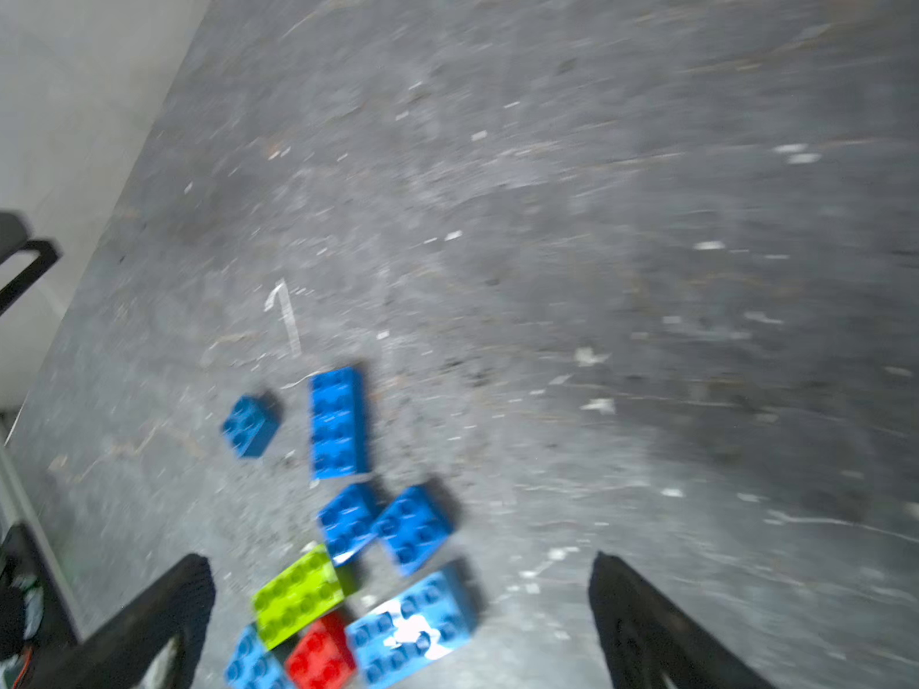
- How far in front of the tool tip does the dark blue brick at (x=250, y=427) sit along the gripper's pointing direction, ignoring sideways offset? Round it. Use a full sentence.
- The forward offset of the dark blue brick at (x=250, y=427) from the gripper's fingertips along the tool axis is 0.16 m.
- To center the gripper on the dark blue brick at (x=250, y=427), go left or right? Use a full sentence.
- The side of the gripper that the dark blue brick at (x=250, y=427) is on is the left.
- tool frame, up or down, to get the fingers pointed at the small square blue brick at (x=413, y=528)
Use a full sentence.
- For pointing at the small square blue brick at (x=413, y=528), the required vertical shift in the gripper frame is down.
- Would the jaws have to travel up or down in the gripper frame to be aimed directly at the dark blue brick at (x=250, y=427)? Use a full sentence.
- In gripper coordinates, pointing straight at the dark blue brick at (x=250, y=427) requires the gripper to move down.
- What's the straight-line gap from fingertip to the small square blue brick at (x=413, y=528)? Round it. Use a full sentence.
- From the end effector fingertips to the small square blue brick at (x=413, y=528) it is 0.13 m.
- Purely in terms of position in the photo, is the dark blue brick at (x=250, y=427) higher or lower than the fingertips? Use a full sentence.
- The dark blue brick at (x=250, y=427) is higher in the photo.
